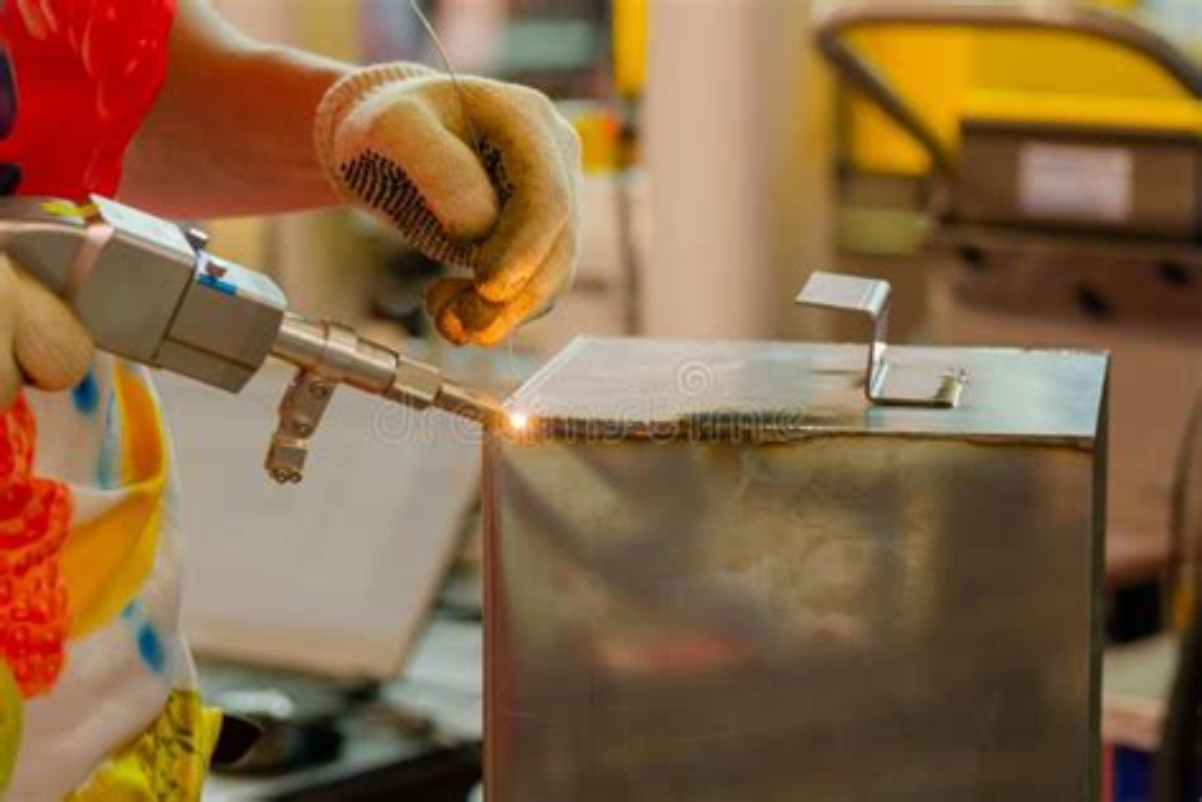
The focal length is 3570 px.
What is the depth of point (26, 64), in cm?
177.1
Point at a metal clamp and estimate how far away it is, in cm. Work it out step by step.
Location: (878, 364)
Endpoints: (817, 272), (939, 407)
Span in the image = √((939 − 817)² + (407 − 272)²) = 182 px
Actual span ≈ 8.6 cm
Distance = focal length × actual span / span in the image = 3570 × 8.6 / 182 = 168.7 cm
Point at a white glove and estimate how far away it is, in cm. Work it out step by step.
Location: (462, 189)
Endpoints: (358, 72), (559, 293)
Span in the image = √((559 − 358)² + (293 − 72)²) = 299 px
Actual span ≈ 14.7 cm
Distance = focal length × actual span / span in the image = 3570 × 14.7 / 299 = 175.5 cm
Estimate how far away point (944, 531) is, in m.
1.625
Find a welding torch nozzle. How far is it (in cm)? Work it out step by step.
Location: (379, 369)
Endpoints: (280, 333), (505, 417)
Span in the image = √((505 − 280)² + (417 − 333)²) = 240 px
Actual span ≈ 11.3 cm
Distance = focal length × actual span / span in the image = 3570 × 11.3 / 240 = 168.1 cm
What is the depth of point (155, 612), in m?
1.826
